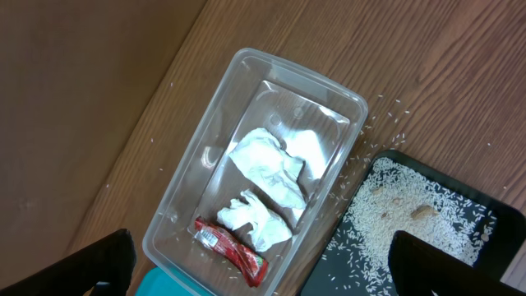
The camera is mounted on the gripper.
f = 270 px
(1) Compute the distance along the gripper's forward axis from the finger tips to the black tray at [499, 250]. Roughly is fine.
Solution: 7in
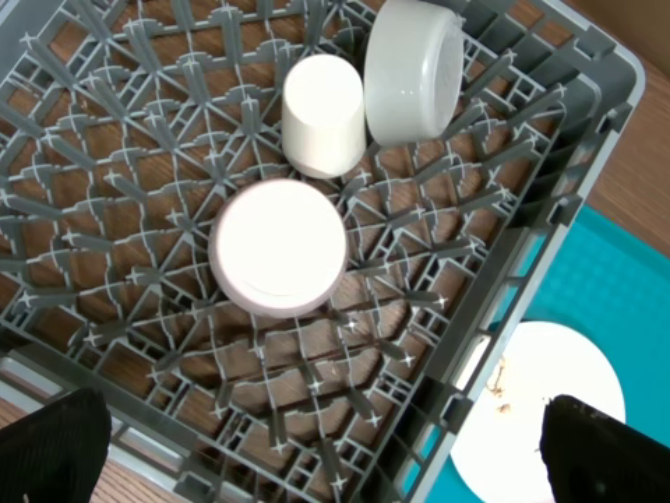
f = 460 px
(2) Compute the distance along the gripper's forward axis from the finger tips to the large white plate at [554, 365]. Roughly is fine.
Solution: 11in
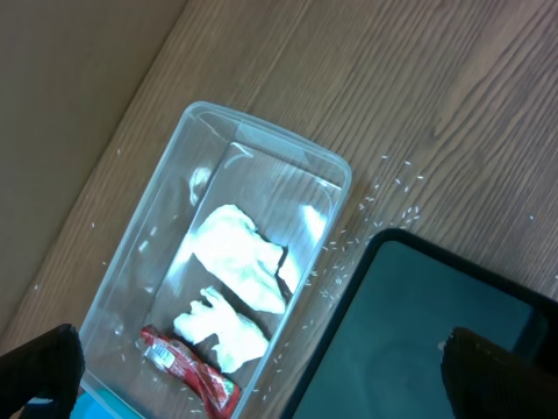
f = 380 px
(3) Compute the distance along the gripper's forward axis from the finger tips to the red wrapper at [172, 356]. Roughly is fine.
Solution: 10in
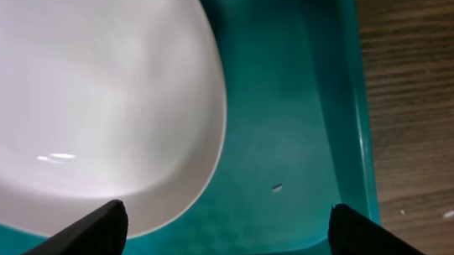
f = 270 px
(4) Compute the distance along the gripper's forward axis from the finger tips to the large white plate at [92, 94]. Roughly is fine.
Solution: 2in
